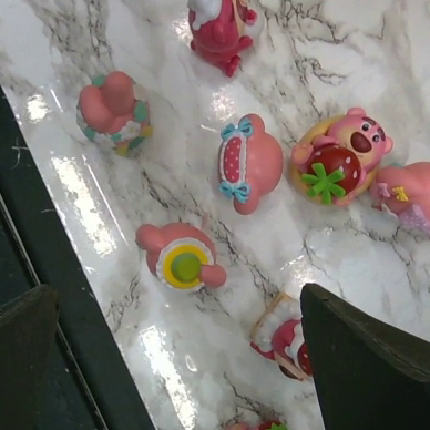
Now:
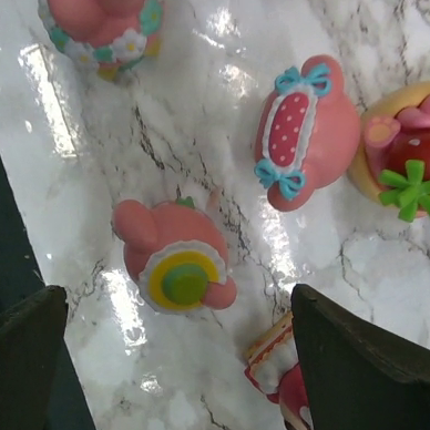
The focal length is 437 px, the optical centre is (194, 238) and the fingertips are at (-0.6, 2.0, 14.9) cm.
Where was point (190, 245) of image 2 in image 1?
[185, 241]
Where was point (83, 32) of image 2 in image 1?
[103, 127]
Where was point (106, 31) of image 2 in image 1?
[116, 124]
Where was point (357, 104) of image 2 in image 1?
[290, 141]
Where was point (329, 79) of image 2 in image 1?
[251, 125]
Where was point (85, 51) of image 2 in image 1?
[106, 137]
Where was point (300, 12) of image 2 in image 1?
[239, 92]
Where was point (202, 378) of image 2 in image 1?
[221, 359]
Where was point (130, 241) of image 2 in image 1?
[147, 248]
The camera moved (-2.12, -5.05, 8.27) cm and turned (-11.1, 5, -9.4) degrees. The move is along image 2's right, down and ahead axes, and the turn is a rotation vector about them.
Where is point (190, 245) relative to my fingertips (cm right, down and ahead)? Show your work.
In image 1: (185, 241)
Lens distortion: small
With the camera's turn undone = (185, 241) rotated by (11.1, -5, 9.4) degrees = (153, 151)
Disparity in y = 151 - 245 = -94 px
Pixels from centre = 151 - 238 = -87 px
Depth = (focal length · move down - pixels from centre · move ahead) / disparity = (437 · (-5.05) - (-87) · 8.27) / (-94) = (-2206.85 - (-719.49)) / (-94) = -1487.36 / (-94) = 15.8 cm
Right of the camera = (x - centre x) · depth / focal length = (190 - 194) · 15.8 / 437 = -0.1 cm
Down from the camera = (y - centre y) · depth / focal length = (245 - 238) · 15.8 / 437 = 0.3 cm
From the fingertips = (right, down, depth) - fingertips = (-0.1, 0.3, 15.8) - (-0.6, 2.0, 14.9) = (0.5, -1.7, 0.9) cm
Between the fingers? no
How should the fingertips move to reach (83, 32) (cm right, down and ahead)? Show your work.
In image 1: (103, 127)
Lens distortion: small
With the camera's turn undone = (103, 127) rotated by (11.1, -5, 9.4) degrees = (83, 9)
Disparity in y = 9 - 32 = -23 px
Pixels from centre = 9 - 238 = -229 px
Depth = (focal length · move down - pixels from centre · move ahead) / disparity = (437 · (-5.05) - (-229) · 8.27) / (-23) = (-2206.85 - (-1893.83)) / (-23) = -313.02 / (-23) = 13.6 cm
Right of the camera = (x - centre x) · depth / focal length = (83 - 194) · 13.6 / 437 = -3.5 cm
Down from the camera = (y - centre y) · depth / focal length = (32 - 238) · 13.6 / 437 = -6.4 cm
From the fingertips = (right, down, depth) - fingertips = (-3.5, -6.4, 13.6) - (-0.6, 2.0, 14.9) = (-2.9, -8.4, -1.3) cm
Between the fingers? no
